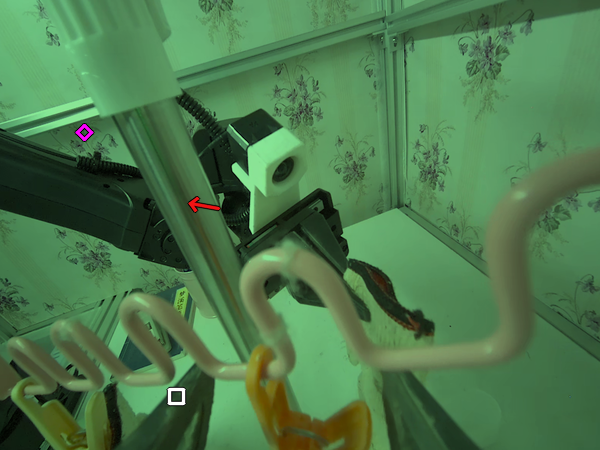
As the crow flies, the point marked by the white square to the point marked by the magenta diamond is 0.606 m.
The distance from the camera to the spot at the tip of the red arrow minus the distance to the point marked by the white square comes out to 0.030 m.
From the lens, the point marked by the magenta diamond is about 0.487 m away.
